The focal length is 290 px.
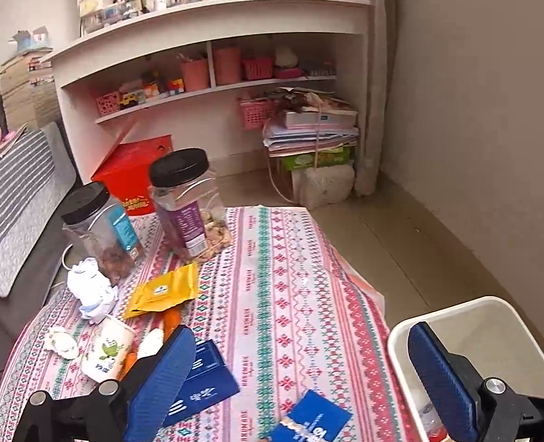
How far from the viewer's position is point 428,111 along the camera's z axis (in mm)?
735

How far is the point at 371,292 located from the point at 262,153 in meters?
0.990

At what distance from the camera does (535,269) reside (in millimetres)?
427

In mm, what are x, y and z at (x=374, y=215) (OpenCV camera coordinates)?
(364, -23, 970)

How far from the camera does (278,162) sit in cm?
102.2

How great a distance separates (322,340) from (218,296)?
0.532 feet

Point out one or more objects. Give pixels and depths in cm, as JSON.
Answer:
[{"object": "blue snack wrapper", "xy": [301, 440], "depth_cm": 20.6}, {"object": "red box", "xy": [137, 167], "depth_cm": 88.7}, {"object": "dark blue packet", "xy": [209, 385], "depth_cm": 24.7}, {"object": "yellow pouch", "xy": [165, 290], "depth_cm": 38.8}, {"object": "patterned cloth", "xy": [285, 292], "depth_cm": 38.3}, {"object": "small white cup", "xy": [107, 352], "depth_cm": 26.5}]

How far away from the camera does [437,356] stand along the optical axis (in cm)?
7.5

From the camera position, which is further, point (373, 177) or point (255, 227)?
point (373, 177)

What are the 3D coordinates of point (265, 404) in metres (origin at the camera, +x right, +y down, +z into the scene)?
(-0.012, 0.193, 0.257)

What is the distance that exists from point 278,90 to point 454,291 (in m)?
0.870

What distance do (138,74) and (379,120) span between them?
95.1 centimetres

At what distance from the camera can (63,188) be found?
3.045ft

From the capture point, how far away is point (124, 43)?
0.617 meters

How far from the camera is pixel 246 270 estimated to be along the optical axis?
1.407ft

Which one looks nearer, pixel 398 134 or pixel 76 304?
pixel 76 304

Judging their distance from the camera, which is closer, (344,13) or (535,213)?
(535,213)

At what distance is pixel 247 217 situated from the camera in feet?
1.788
